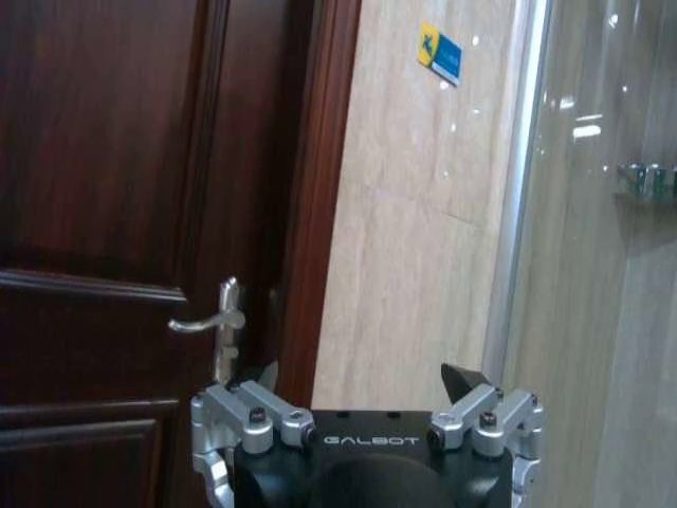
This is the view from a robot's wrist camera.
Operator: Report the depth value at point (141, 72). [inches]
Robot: 21.1
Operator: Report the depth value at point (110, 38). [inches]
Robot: 20.2
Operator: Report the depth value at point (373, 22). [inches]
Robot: 25.1
